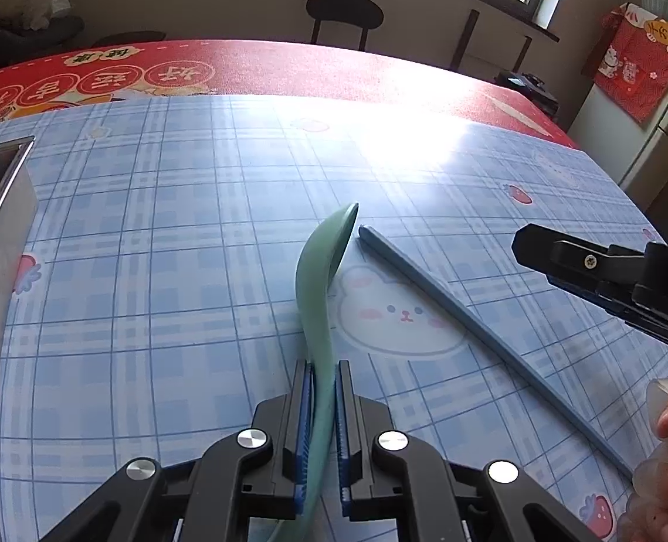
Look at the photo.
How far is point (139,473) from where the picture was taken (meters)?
About 0.059 m
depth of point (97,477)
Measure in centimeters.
About 8.5 cm
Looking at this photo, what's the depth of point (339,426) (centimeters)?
About 8.8 cm
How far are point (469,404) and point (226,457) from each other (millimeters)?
About 107 mm
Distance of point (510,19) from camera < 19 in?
Nope
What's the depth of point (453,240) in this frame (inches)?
About 8.2 in
